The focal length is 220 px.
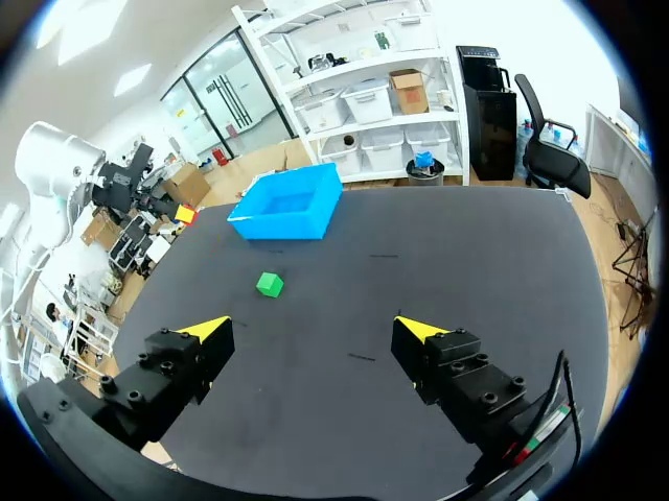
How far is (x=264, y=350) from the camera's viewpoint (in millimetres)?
301

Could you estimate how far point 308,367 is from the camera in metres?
0.261

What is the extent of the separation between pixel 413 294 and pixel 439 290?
0.122 feet

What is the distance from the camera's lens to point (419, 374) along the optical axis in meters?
0.073

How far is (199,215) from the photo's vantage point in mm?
774

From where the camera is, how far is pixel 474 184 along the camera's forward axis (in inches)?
51.17

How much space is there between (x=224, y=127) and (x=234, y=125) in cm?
26.5

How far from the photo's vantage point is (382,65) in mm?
1206

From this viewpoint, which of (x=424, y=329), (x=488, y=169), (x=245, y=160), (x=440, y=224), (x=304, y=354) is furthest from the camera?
(x=245, y=160)

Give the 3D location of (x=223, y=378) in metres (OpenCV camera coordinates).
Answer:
(-0.162, 0.220, 0.286)

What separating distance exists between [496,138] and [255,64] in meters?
3.374

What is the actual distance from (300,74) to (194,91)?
328.9 cm

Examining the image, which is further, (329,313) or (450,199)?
(450,199)

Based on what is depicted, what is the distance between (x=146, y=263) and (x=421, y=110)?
150.98 inches

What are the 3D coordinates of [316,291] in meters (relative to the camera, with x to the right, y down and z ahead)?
(-0.010, 0.075, 0.343)

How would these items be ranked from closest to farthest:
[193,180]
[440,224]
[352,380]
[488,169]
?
[352,380] < [440,224] < [488,169] < [193,180]

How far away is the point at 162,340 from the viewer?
6.1cm

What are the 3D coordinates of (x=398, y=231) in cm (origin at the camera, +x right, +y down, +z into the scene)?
(13.0, -2.2, 36.2)

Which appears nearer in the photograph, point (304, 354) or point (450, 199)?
point (304, 354)

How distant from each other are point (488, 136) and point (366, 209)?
54.23 inches

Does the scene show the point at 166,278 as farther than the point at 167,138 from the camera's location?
No

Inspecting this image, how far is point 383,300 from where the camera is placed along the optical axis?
29.1 cm

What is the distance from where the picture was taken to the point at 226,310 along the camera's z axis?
0.386 meters
